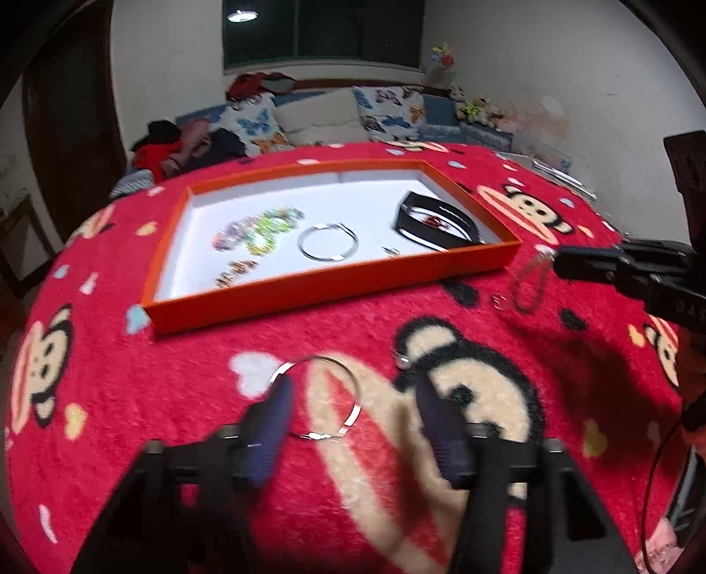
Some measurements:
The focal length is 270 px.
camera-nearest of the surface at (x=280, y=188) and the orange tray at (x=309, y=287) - the orange tray at (x=309, y=287)
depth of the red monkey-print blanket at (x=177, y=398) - 129 millimetres
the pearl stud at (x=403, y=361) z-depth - 153 millimetres
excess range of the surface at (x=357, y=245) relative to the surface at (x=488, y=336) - 55 millimetres
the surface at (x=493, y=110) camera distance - 1576 millimetres
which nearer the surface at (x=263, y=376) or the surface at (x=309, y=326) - the surface at (x=263, y=376)
